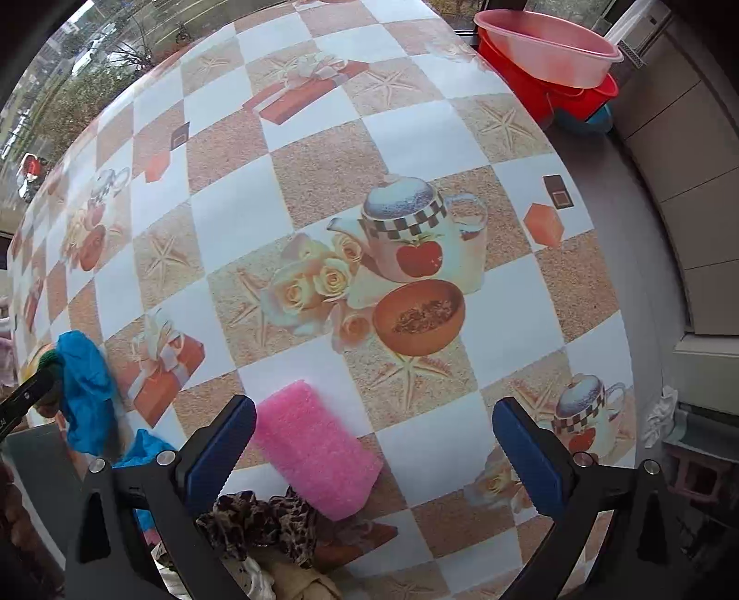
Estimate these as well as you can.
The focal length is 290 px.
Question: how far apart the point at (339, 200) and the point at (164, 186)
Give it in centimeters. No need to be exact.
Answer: 15

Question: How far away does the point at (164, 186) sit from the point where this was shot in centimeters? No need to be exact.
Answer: 16

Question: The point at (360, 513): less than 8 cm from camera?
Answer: No.

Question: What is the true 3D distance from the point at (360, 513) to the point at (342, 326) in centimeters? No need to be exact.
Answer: 12

